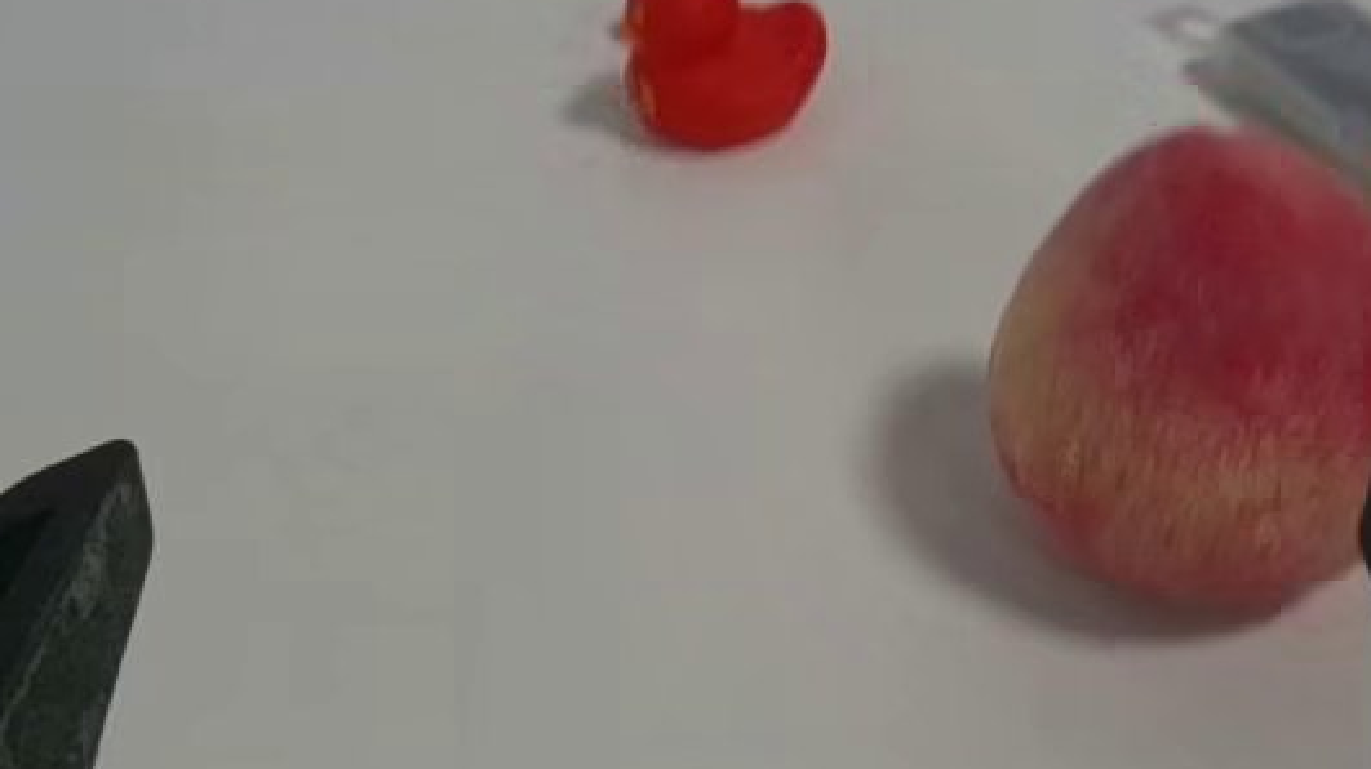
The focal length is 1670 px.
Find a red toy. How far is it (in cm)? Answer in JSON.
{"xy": [729, 58], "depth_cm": 40.0}
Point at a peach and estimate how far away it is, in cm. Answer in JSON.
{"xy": [1222, 359], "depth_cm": 25.5}
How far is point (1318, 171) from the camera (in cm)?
26.9
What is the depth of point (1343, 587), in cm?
29.7
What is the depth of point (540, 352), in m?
0.37
